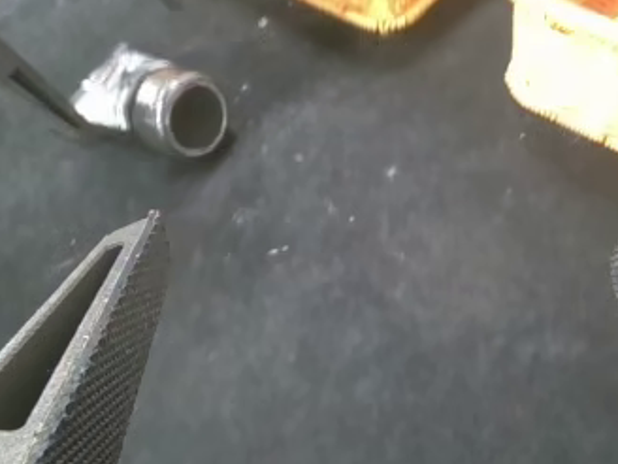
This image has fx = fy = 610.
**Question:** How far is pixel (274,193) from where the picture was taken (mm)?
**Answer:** 339 millimetres.

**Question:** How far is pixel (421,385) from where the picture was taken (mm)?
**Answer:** 262 millimetres.

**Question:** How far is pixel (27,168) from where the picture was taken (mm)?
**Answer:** 410 millimetres.

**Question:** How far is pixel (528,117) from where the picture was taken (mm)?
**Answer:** 316 millimetres.

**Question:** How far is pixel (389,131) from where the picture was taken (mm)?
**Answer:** 337 millimetres.

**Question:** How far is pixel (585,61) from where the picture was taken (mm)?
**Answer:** 270 millimetres.

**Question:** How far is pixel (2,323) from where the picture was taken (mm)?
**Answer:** 350 millimetres.

